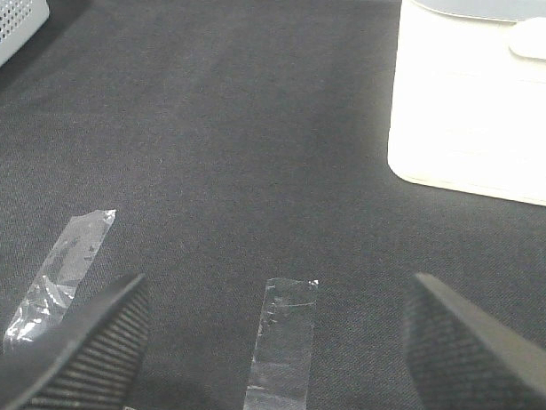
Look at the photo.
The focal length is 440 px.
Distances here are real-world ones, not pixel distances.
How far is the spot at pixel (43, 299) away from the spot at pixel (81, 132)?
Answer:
Straight-line distance, the spot at pixel (43, 299) to the spot at pixel (81, 132): 21.7 cm.
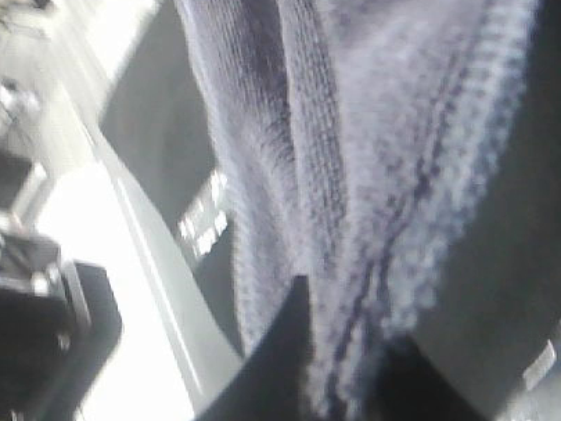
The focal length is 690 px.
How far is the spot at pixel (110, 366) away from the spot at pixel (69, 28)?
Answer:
Straight-line distance, the spot at pixel (110, 366) to the spot at pixel (69, 28): 385.0 cm.
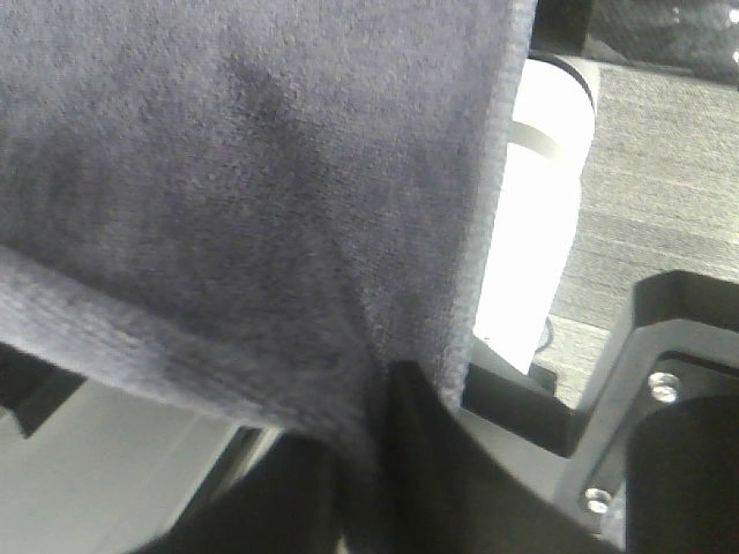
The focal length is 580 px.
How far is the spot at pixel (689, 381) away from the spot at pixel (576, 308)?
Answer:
Straight-line distance, the spot at pixel (689, 381) to the spot at pixel (576, 308): 92.8 cm.
